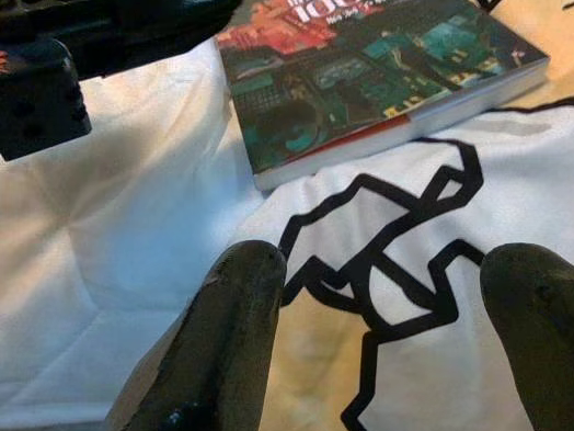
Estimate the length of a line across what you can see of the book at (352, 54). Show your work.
Real span ≈ 13.8 cm
Edge pixels: (231, 96), (481, 10)
Apparent span = √((481 − 231)² + (96 − 10)²) = 264 px
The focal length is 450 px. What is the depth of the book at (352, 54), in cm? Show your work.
Distance = focal length × real span ÷ apparent span = 450 × 13.8 ÷ 264 = 23.5 cm
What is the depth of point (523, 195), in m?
0.160
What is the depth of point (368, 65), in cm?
22.4
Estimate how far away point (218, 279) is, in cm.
8.1
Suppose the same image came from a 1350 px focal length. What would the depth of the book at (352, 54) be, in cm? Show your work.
Distance = focal length × real span ÷ apparent span = 1350 × 13.8 ÷ 264 = 70.6 cm
